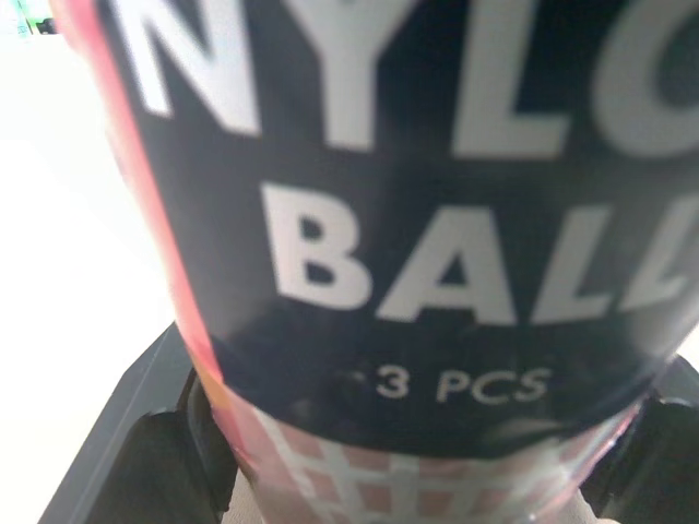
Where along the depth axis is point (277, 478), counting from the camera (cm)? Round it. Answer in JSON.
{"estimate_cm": 6}

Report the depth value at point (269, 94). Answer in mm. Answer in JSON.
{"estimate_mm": 38}

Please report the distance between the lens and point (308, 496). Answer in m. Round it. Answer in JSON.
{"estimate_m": 0.06}

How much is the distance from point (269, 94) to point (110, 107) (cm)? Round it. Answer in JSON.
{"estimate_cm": 2}

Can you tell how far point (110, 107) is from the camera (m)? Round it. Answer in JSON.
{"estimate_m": 0.05}

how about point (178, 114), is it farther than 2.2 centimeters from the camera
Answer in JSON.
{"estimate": true}

